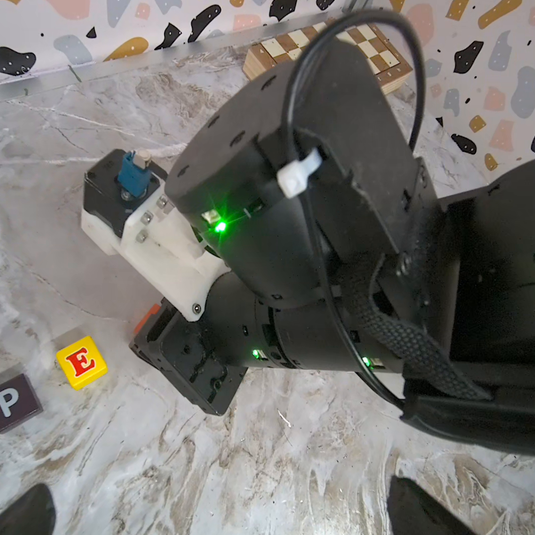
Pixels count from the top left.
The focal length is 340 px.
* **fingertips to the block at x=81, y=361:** 8 inches
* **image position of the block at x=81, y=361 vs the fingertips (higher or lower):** higher
